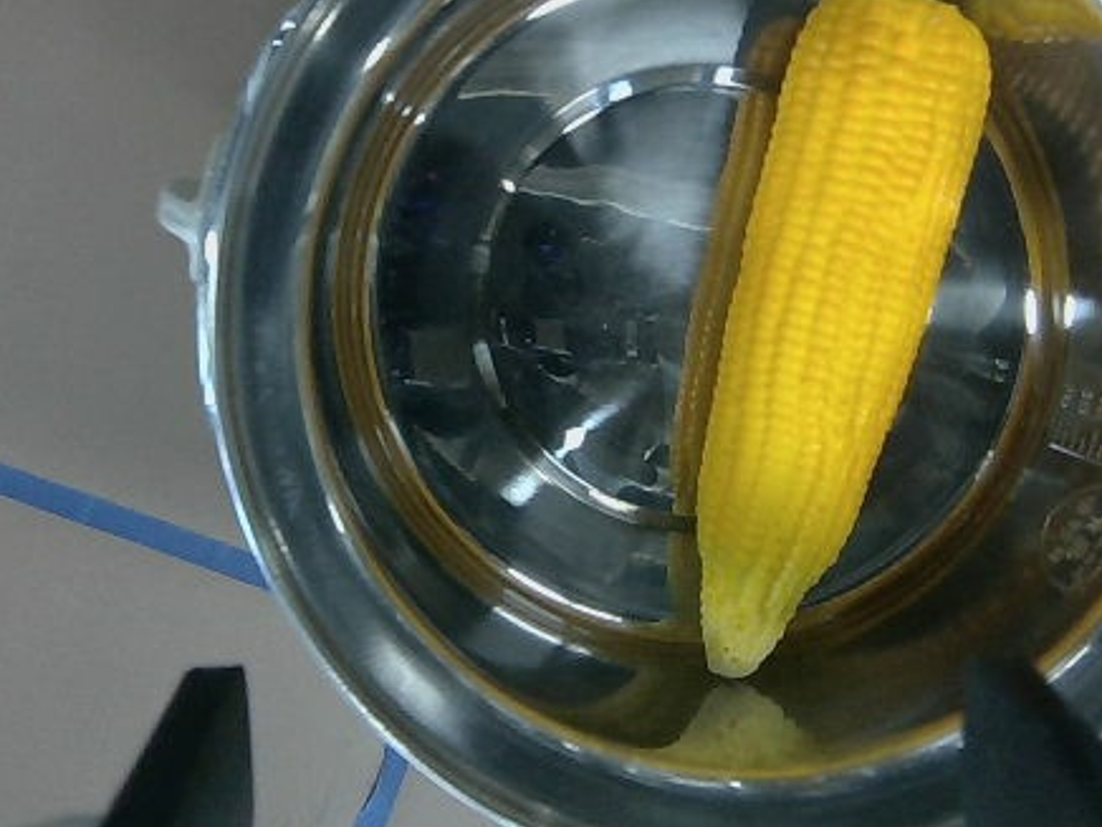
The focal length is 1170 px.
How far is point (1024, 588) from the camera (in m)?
0.292
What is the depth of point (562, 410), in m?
0.342
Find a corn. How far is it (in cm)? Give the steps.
Position in the image: (883, 104)
Edge pixels: (729, 308), (911, 359)
Span in the image = sqrt((911 - 729)^2 + (359 - 308)^2) = 189 px
True span: about 4.6 cm
Depth = focal length * true span / span in the image = 1170 * 4.6 / 189 = 28.5 cm
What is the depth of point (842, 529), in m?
0.296
